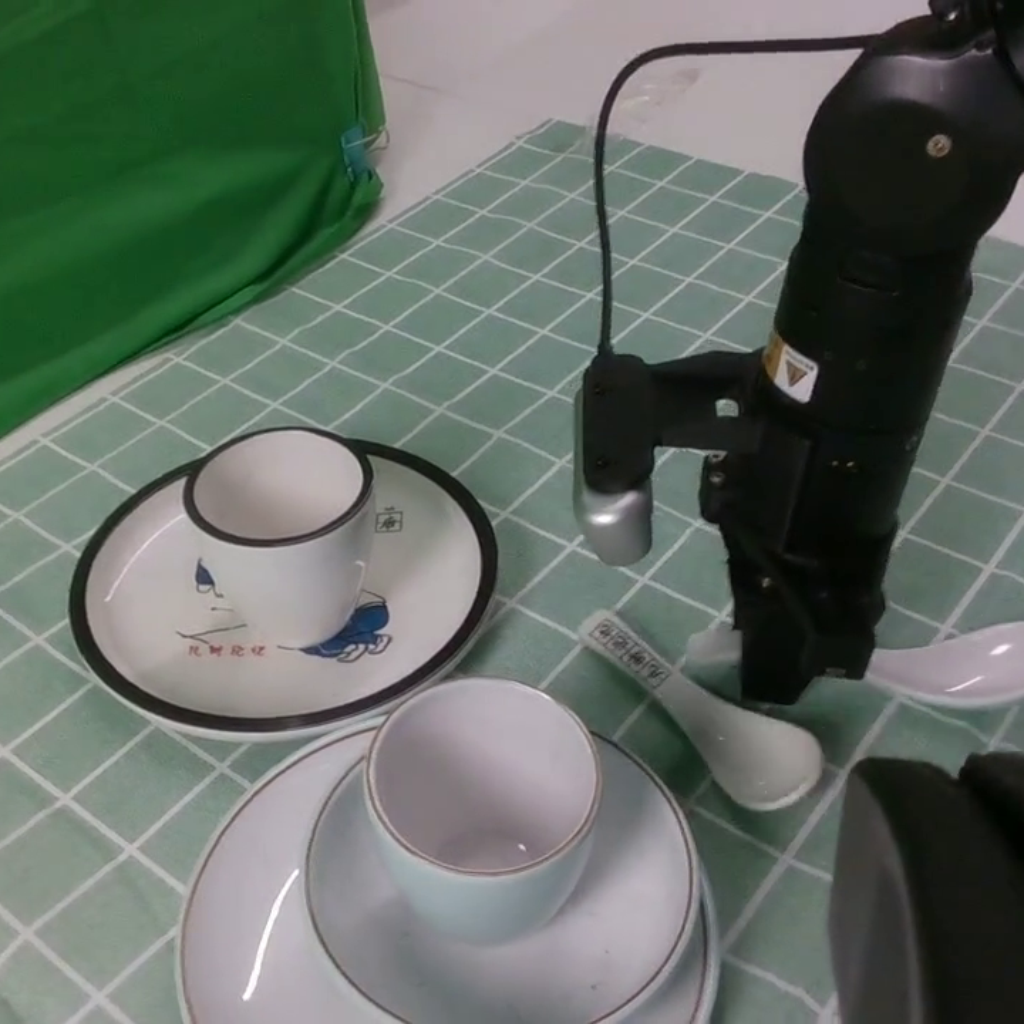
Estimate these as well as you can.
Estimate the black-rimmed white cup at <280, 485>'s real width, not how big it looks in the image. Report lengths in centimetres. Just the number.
6.8

